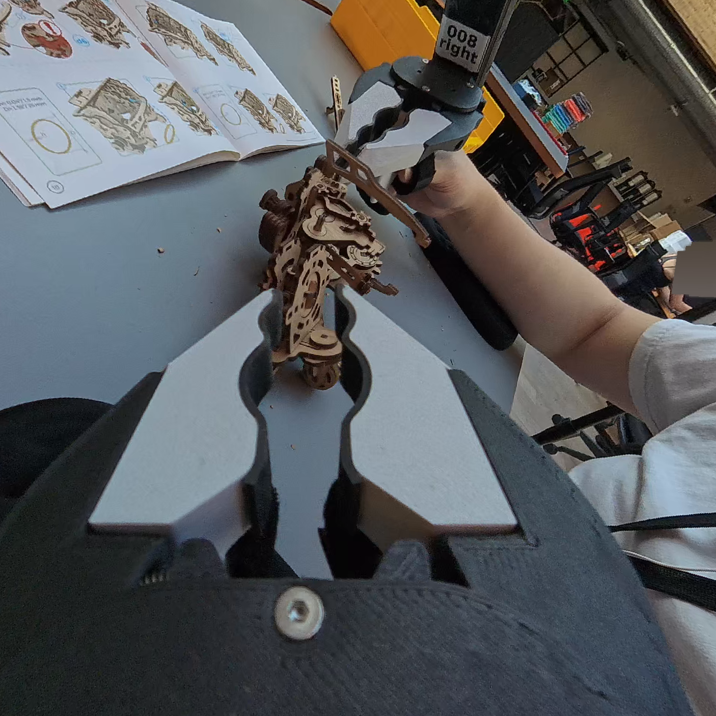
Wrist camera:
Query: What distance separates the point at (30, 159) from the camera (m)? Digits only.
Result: 0.157
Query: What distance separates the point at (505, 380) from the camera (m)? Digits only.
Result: 0.449
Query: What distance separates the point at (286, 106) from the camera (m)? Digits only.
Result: 0.363
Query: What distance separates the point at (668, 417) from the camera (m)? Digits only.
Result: 0.407
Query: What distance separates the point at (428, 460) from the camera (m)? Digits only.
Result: 0.078
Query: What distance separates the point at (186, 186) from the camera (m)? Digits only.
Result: 0.225
